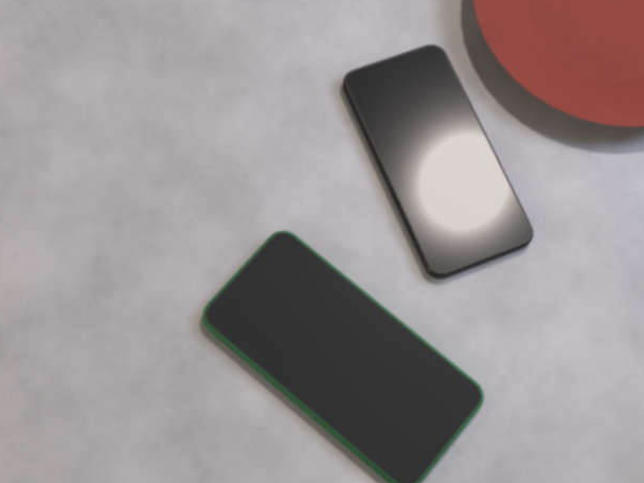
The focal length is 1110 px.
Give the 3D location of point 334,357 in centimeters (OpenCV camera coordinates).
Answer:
(0.7, 6.4, 61.3)

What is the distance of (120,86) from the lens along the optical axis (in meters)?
0.670

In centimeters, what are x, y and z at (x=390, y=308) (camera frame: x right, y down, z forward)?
(3.9, 3.8, 63.3)

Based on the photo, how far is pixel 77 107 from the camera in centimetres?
66.4

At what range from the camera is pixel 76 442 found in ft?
1.961

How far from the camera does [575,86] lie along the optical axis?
0.677 metres

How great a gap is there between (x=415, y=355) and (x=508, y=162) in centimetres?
13.6

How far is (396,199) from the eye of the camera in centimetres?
64.8

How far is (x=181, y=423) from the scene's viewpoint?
60.4 centimetres

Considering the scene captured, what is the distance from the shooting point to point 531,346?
630mm

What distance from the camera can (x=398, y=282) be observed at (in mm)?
638

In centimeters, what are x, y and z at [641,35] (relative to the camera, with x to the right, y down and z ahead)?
(20.1, -13.0, 69.8)

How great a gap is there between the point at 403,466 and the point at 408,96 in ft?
0.724

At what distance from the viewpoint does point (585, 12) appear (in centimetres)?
70.1
